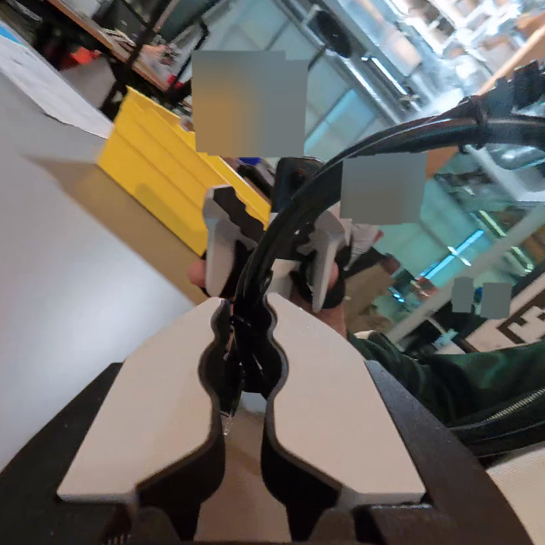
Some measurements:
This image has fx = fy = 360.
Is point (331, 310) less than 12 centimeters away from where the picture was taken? No
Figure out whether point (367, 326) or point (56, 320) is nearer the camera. Point (56, 320)
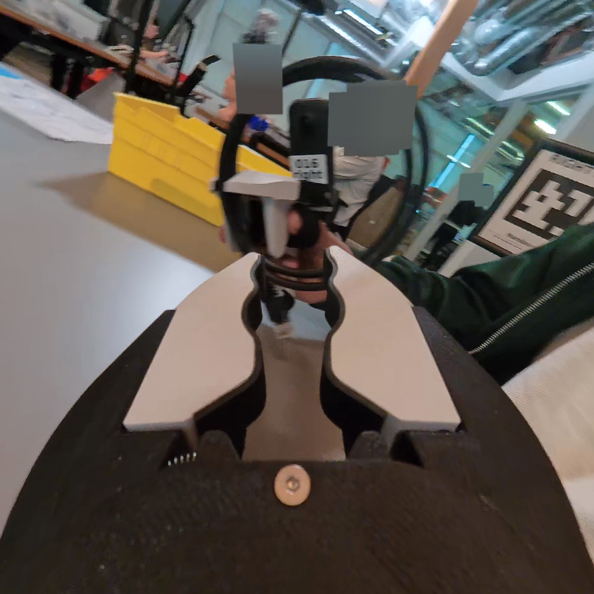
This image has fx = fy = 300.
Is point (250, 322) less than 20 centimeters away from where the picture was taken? Yes
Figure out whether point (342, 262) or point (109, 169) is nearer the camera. Point (342, 262)
